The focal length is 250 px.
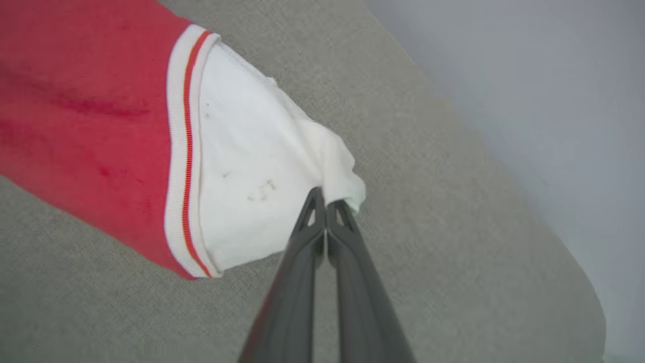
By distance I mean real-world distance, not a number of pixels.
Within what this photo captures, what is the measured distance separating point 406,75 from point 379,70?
3.1 centimetres

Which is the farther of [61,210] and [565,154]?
[565,154]

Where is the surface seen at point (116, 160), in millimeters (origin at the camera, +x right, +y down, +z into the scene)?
(-133, -13, 154)

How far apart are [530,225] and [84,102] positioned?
16.62 inches

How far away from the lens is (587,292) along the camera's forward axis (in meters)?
0.29

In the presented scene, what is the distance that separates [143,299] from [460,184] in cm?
28.5

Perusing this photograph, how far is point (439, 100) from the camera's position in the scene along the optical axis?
25.4 centimetres

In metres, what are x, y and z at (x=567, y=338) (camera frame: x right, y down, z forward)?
(0.281, 0.182, 0.264)

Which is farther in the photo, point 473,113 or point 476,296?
point 473,113

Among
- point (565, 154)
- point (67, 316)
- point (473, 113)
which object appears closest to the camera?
point (67, 316)

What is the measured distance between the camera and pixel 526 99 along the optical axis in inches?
13.23

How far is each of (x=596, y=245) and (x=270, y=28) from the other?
2.049 feet

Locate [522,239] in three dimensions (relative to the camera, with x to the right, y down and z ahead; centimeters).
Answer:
(21.5, 6.4, 25.7)

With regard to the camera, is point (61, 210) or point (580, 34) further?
point (580, 34)

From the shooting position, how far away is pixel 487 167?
10.09 inches

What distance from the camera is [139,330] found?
0.547ft

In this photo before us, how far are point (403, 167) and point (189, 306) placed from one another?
20.7 centimetres

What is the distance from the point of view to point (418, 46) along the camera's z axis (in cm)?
39.8

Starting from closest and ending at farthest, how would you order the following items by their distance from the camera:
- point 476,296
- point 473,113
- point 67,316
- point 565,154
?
point 67,316, point 476,296, point 565,154, point 473,113

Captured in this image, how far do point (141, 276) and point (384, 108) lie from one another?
9.42 inches

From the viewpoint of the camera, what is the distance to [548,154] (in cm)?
37.0

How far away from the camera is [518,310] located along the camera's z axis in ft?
0.80

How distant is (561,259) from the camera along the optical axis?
274 mm
